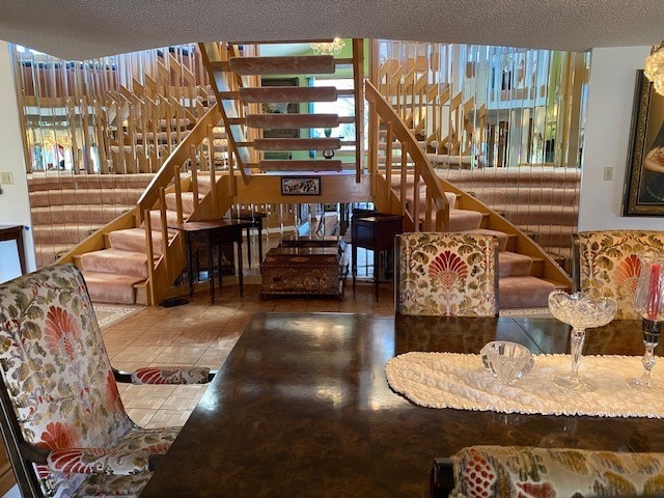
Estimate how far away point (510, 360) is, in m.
1.29
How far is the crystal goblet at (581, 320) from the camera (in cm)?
133.2
